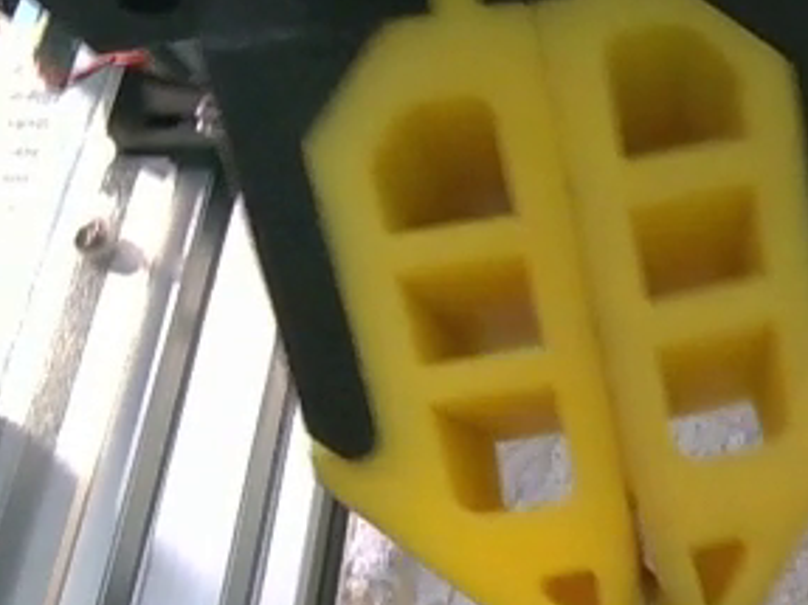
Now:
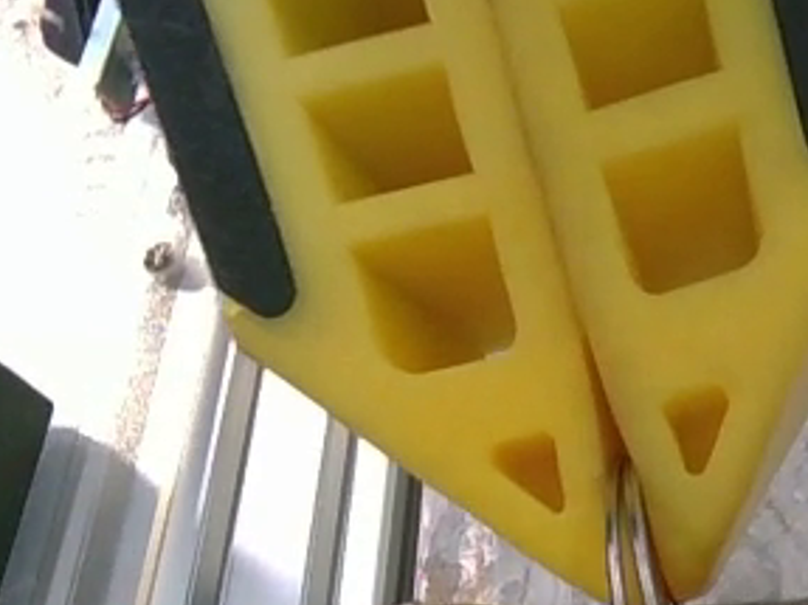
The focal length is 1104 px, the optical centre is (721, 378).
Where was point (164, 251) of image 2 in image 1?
[97, 231]
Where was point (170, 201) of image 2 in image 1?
[105, 178]
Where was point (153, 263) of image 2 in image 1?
[84, 242]
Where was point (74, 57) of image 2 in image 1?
[7, 12]
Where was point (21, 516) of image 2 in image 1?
out of view
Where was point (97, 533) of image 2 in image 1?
[8, 519]
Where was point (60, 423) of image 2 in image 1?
out of view
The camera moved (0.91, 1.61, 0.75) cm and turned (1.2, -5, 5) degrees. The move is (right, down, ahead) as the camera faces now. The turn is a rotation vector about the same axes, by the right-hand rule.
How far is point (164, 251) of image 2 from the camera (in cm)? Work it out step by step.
Same point in image 1: (97, 231)
Lens distortion: small
Corrected for the turn = (97, 231) rotated by (-1.2, 5, -5) degrees = (211, 309)
Disparity in y = 309 - 251 = 58 px
Pixels from centre = 309 - 378 = -69 px
Depth = (focal length * move down - pixels from centre * move ahead) / disparity = (1104 * 1.61 - (-69) * 0.75) / 58 = (1777.44 - (-51.75)) / 58 = 1829.19 / 58 = 31.5 cm
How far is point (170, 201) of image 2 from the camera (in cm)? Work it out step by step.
Same point in image 1: (105, 178)
Lens distortion: small
Corrected for the turn = (105, 178) rotated by (-1.2, 5, -5) degrees = (214, 258)
Disparity in y = 258 - 201 = 57 px
Pixels from centre = 258 - 378 = -120 px
Depth = (focal length * move down - pixels from centre * move ahead) / disparity = (1104 * 1.61 - (-120) * 0.75) / 57 = (1777.44 - (-90)) / 57 = 1867.44 / 57 = 32.8 cm
